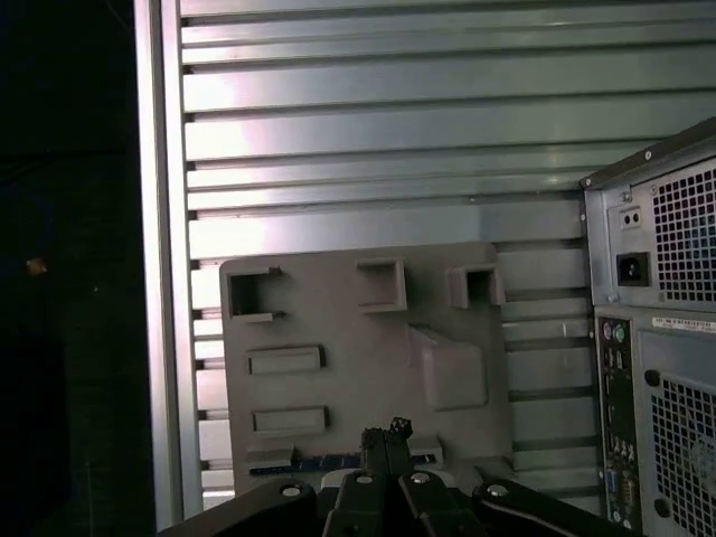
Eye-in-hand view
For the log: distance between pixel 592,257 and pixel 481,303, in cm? 9.4 centimetres
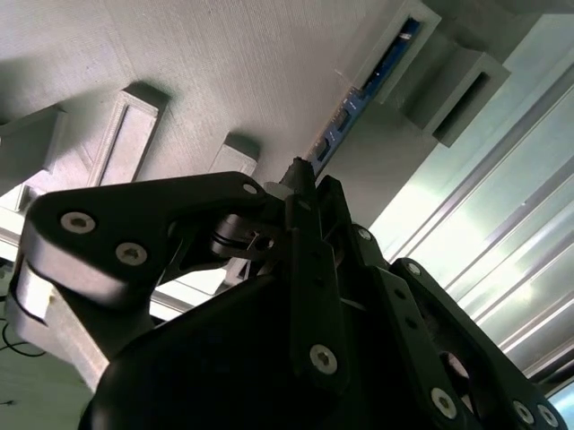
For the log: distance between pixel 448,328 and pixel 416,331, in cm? 2.5 centimetres
